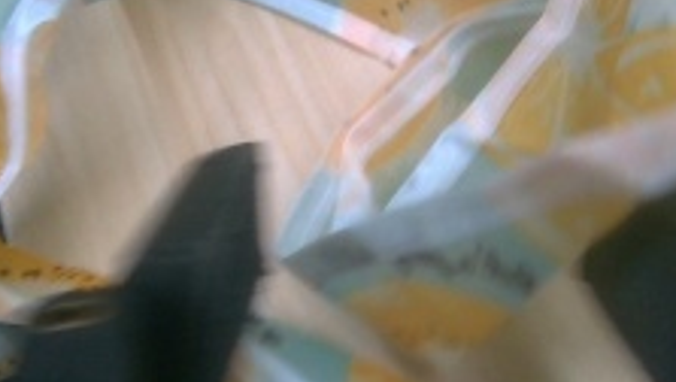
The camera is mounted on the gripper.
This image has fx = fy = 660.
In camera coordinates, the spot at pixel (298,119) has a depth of 16.4 cm.
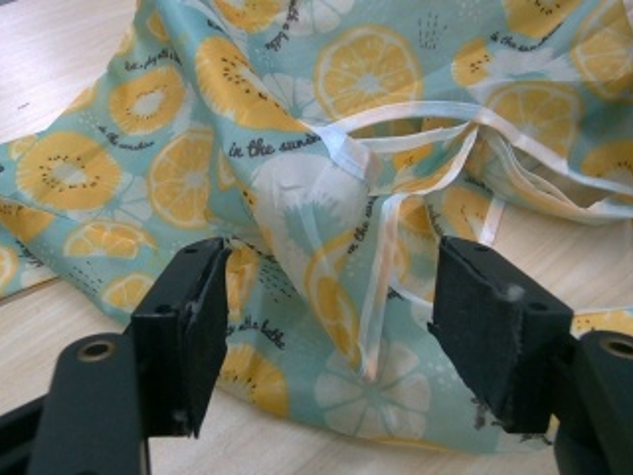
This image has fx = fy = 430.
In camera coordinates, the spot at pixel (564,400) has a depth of 7.0 cm.
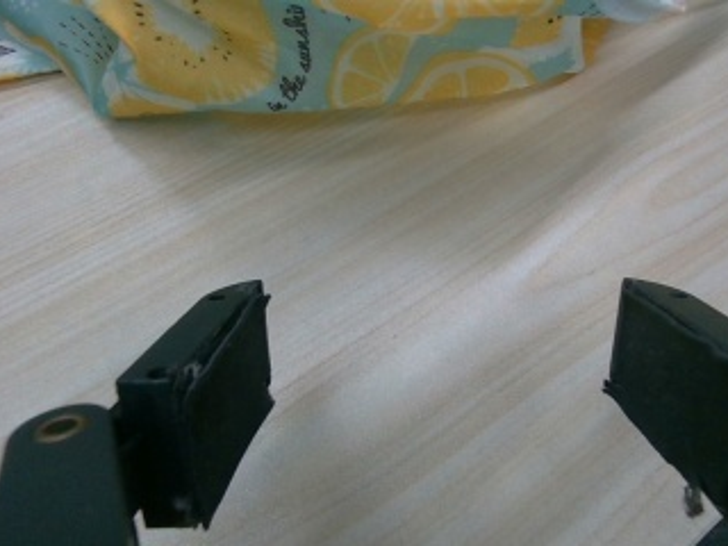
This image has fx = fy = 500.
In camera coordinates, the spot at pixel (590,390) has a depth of 12.2 cm.
